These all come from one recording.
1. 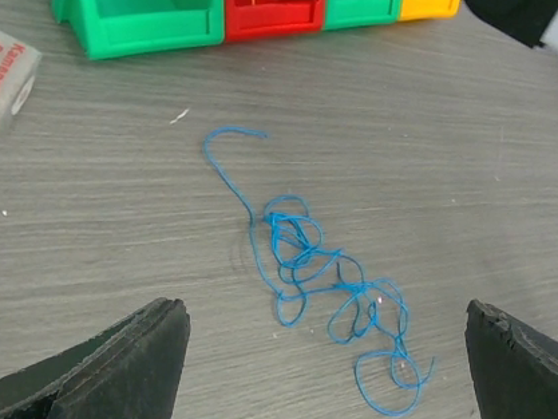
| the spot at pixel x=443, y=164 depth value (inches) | 23 |
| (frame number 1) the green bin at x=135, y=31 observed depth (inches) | 17 |
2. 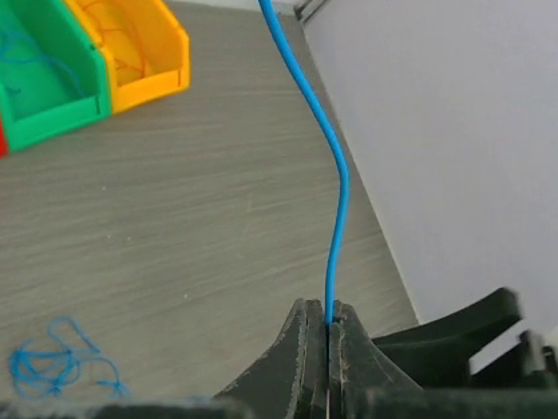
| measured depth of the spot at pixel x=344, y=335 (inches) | 4 |
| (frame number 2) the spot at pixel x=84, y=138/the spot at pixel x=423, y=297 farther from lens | spot at pixel x=423, y=297 |
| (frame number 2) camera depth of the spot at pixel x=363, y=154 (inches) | 36 |
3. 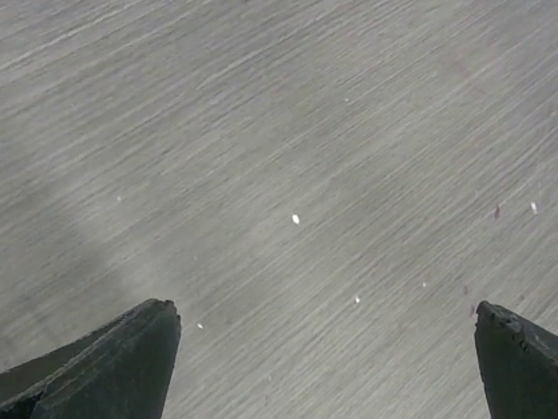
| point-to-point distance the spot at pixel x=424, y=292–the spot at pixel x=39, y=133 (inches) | 9 |
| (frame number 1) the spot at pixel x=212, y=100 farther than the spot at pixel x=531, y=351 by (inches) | 15 |
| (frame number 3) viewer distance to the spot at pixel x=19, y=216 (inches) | 10 |
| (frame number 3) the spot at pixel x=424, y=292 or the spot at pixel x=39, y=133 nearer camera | spot at pixel x=39, y=133 |
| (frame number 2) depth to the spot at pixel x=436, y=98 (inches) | 31 |
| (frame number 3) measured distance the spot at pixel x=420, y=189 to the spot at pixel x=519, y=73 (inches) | 5 |
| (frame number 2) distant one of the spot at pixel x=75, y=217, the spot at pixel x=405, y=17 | spot at pixel x=405, y=17 |
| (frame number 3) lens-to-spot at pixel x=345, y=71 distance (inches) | 13 |
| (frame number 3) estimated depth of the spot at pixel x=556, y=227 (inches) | 15 |
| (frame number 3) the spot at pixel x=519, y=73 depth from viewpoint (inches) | 15 |
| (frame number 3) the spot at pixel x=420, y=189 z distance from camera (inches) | 13 |
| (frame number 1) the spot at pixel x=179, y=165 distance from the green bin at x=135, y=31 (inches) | 4 |
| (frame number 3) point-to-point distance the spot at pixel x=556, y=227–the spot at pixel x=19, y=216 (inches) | 14 |
